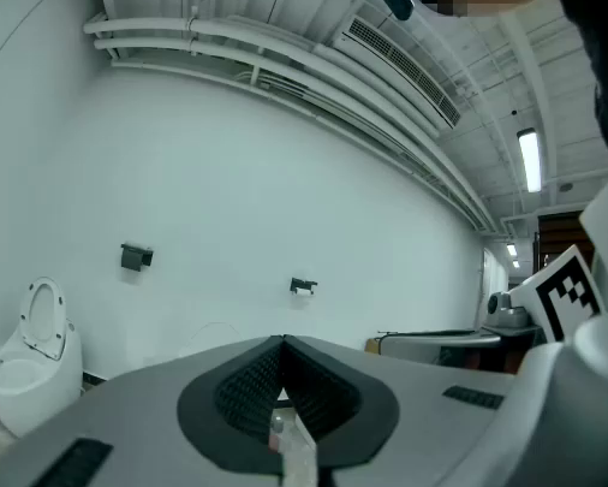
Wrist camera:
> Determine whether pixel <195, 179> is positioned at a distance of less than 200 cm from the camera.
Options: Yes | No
Yes
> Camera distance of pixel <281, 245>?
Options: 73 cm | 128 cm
128 cm
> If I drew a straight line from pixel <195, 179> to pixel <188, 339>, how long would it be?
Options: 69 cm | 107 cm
107 cm
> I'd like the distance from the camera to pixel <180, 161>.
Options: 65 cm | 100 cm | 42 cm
100 cm
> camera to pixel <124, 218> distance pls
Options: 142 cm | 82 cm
82 cm
